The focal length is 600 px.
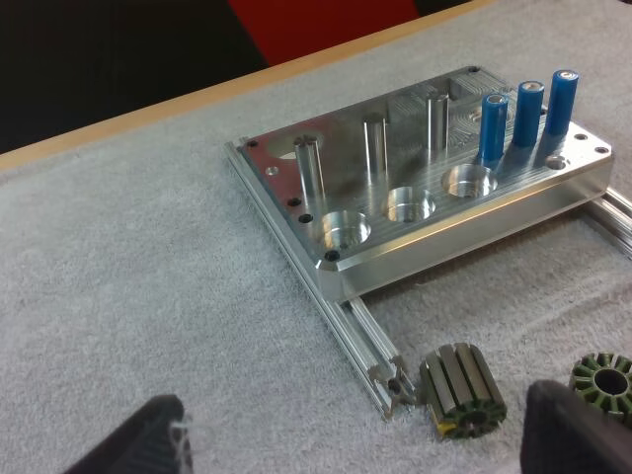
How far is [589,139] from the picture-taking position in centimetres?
46.2

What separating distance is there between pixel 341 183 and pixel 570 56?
1.263 ft

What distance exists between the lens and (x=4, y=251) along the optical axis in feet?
1.745

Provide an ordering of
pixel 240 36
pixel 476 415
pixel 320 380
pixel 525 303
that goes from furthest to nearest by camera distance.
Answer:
pixel 240 36 → pixel 525 303 → pixel 320 380 → pixel 476 415

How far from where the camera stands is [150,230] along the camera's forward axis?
53.1 centimetres

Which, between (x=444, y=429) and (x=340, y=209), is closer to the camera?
(x=444, y=429)

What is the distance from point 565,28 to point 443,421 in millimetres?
585

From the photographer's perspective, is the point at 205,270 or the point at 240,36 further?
the point at 240,36

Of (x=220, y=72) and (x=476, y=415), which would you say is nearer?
(x=476, y=415)

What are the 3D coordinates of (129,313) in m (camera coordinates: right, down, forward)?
(-0.151, 0.050, 0.458)

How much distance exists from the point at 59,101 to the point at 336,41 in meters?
0.491

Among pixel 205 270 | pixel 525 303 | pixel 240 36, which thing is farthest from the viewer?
pixel 240 36

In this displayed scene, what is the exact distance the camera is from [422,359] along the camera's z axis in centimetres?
39.8

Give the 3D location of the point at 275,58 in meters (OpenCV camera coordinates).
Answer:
(-0.097, -0.340, 1.085)

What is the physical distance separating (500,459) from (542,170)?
211mm

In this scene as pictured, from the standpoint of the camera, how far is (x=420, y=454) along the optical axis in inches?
13.73

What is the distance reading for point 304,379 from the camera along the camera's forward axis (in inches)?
15.57

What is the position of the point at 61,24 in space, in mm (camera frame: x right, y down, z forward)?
(-395, -331, 896)

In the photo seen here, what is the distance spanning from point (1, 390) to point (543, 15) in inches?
28.67

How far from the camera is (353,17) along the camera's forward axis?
1103 mm

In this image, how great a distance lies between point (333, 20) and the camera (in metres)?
1.091

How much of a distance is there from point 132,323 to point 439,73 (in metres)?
0.442

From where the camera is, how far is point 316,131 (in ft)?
1.689
